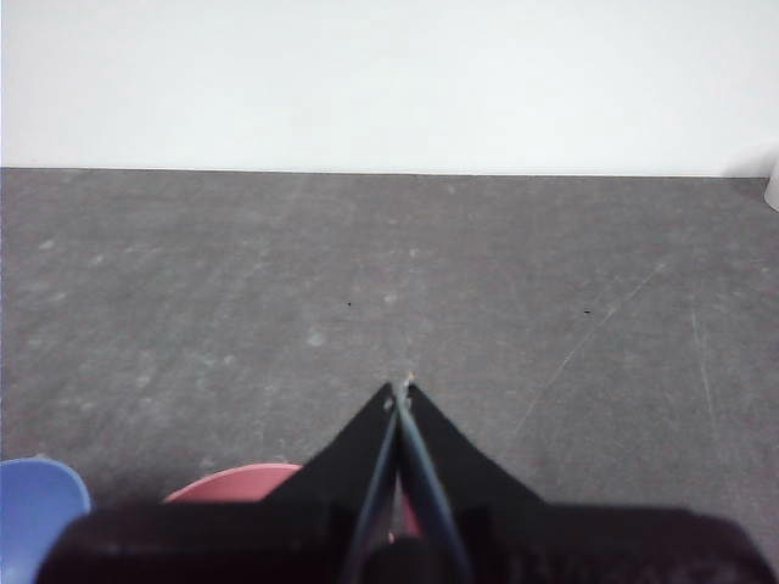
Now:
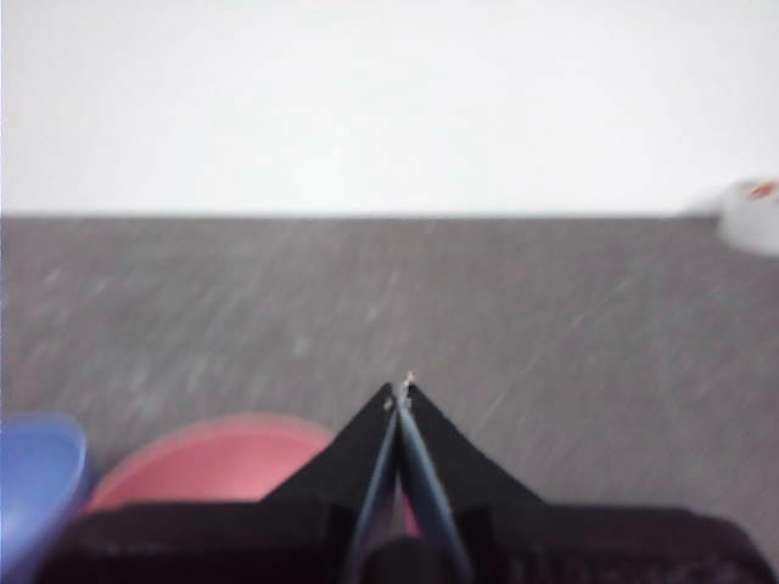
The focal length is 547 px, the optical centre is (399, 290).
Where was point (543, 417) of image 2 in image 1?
[578, 430]
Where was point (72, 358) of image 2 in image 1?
[73, 348]
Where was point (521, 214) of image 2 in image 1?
[549, 172]
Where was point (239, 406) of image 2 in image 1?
[252, 411]
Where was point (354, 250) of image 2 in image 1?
[369, 216]
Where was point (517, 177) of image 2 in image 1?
[548, 130]
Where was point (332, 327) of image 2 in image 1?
[349, 314]
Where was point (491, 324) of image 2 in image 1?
[519, 312]
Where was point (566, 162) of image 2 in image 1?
[603, 114]
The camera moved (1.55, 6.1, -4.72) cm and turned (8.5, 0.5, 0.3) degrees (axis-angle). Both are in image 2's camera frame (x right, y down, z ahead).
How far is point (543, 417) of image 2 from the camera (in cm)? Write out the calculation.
Same point in image 1: (578, 430)
Lens distortion: small
Without the rotation = (578, 430) rotated by (-8.5, -0.5, -0.3) degrees = (583, 519)
Parallax in y = 519 − 417 = 102 px
Pixels from centre = 519 − 290 = 229 px
Depth = (focal length × move down − pixels from centre × move ahead) / parallax = (547 × 6.1 − 229 × (-4.72)) / 102 = (3336.7 − (-1080.88)) / 102 = 4417.58 / 102 = 43.3 cm
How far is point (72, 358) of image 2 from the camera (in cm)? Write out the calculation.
Same point in image 1: (73, 348)
Lens distortion: small
Without the rotation = (73, 348) rotated by (-8.5, -0.5, -0.3) degrees = (58, 434)
Parallax in y = 434 − 358 = 76 px
Pixels from centre = 434 − 290 = 144 px
Depth = (focal length × move down − pixels from centre × move ahead) / parallax = (547 × 6.1 − 144 × (-4.72)) / 76 = (3336.7 − (-679.68)) / 76 = 4016.38 / 76 = 52.8 cm
